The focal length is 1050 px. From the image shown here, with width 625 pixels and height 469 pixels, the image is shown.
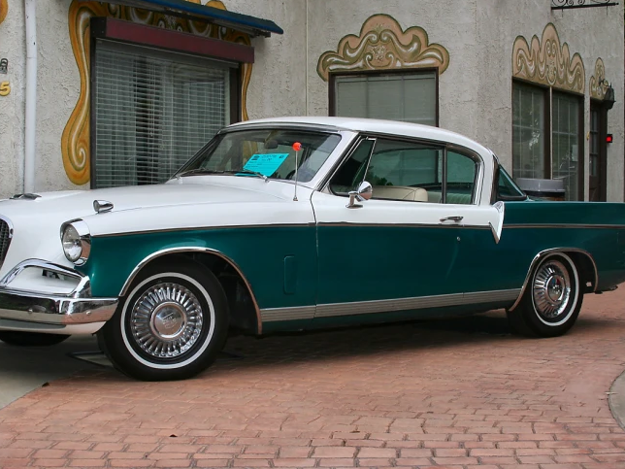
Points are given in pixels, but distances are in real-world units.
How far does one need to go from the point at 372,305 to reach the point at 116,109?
493 cm

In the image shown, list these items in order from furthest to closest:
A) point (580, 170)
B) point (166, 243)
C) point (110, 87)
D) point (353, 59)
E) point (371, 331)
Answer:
point (580, 170) → point (353, 59) → point (110, 87) → point (371, 331) → point (166, 243)

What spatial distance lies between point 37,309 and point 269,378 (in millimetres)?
1559

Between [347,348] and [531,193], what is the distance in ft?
11.5

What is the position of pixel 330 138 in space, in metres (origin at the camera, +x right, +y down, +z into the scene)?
(0.12, -0.67, 7.26)

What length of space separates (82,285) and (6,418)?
0.87 m

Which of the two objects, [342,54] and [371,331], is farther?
[342,54]

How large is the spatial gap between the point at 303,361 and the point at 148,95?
5.06m

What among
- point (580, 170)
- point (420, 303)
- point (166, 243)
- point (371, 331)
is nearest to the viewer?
point (166, 243)

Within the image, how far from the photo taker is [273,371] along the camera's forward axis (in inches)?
270

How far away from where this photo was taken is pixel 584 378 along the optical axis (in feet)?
22.0

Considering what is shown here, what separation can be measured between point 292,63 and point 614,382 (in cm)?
806

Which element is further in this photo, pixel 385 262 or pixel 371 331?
pixel 371 331

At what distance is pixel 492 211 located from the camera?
312 inches

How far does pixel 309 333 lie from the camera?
28.2ft

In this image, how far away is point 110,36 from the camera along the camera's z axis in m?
10.5

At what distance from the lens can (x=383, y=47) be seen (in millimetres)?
13913

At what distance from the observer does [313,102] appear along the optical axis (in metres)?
14.1

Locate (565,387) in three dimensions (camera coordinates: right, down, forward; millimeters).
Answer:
(1532, 930, 6373)

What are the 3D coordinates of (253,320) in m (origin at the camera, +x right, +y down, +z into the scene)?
(-0.38, 0.55, 6.68)

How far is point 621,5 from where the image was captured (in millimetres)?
18665

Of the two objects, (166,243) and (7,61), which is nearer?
(166,243)

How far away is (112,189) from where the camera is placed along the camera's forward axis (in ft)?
23.1
